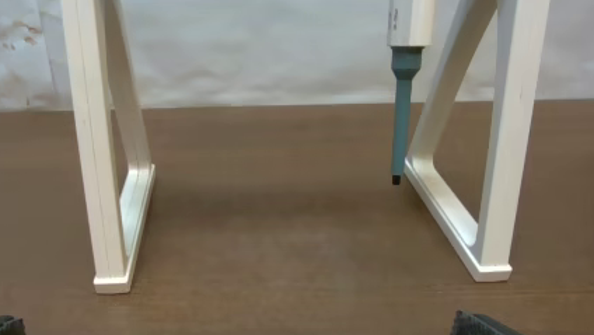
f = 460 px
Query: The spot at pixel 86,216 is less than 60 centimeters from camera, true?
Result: Yes
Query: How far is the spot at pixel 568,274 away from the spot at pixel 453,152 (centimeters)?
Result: Estimated: 19.4 centimeters.
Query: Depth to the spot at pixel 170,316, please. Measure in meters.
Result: Its depth is about 0.312 meters.
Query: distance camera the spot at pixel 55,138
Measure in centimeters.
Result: Somewhere near 52.5 centimeters.
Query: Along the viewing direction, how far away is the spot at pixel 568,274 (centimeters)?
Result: I'd say 37.7 centimeters.
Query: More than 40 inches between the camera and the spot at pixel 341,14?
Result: No
